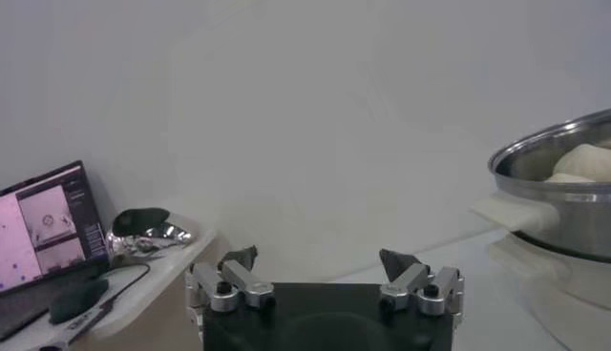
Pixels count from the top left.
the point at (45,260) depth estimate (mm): 757
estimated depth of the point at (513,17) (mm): 603
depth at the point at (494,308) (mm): 476
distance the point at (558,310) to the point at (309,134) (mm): 494
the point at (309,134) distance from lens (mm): 681
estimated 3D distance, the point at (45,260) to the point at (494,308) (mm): 966
